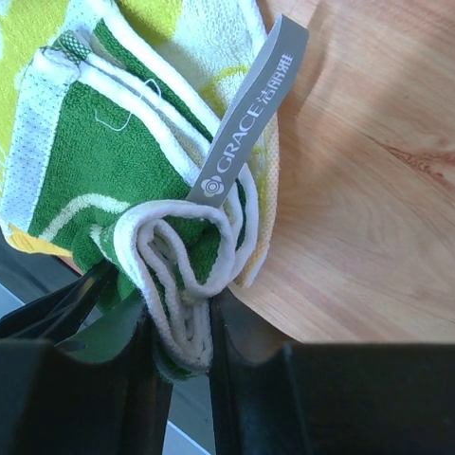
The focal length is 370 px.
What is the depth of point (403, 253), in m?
0.126
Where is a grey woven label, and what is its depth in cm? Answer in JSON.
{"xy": [252, 105], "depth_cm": 10.8}
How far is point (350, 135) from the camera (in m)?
0.113
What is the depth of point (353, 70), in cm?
10.3
